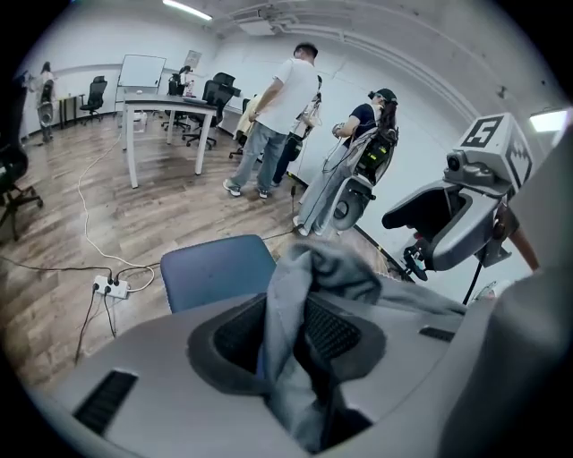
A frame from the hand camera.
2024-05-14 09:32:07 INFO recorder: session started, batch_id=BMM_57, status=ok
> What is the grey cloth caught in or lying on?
The gripper
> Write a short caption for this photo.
People standing in a bright room with a wood-look floor
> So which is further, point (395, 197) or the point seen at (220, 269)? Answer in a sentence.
Of point (395, 197) and the point seen at (220, 269), the more distant from the viewpoint is point (395, 197).
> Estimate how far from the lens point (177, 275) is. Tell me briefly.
Looking through the camera, point (177, 275) is about 1.1 feet away.
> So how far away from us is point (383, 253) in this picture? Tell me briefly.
Point (383, 253) appears at a camera distance of 7.0 feet.
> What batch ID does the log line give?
The log line gives the batch ID as BMM_57.
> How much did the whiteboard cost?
I can't tell the whiteboard's price from the photo.
